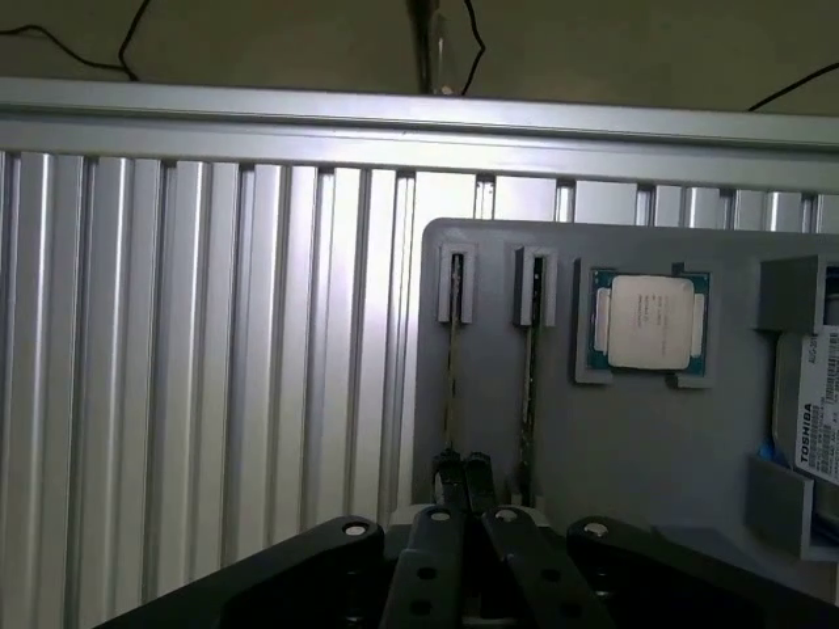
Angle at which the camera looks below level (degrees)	89°
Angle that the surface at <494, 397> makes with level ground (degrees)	1°
